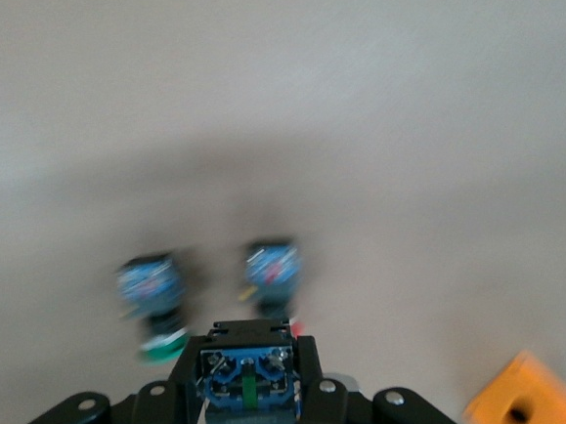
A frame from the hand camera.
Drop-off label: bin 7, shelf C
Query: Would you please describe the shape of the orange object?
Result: It looks blocky with straight edges and a dark hole in it.
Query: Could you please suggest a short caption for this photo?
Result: Blurry wrist-camera view of a plain surface
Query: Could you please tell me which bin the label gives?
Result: Bin 7
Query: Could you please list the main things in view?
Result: Black gripper part, two blurry blue-topped objects, orange block, greyish surface
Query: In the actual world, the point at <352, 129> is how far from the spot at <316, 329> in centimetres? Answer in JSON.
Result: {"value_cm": 16.5}
